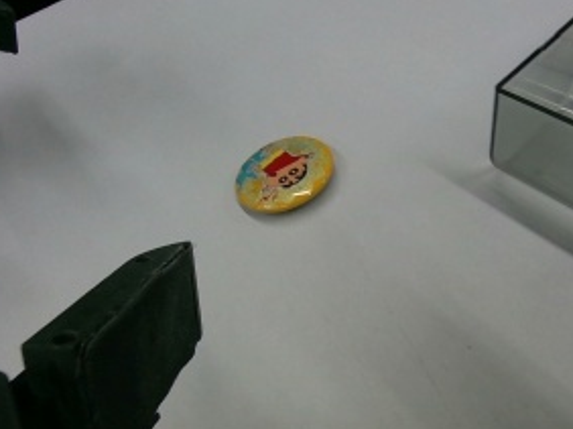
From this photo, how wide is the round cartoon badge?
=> Around 4.3cm.
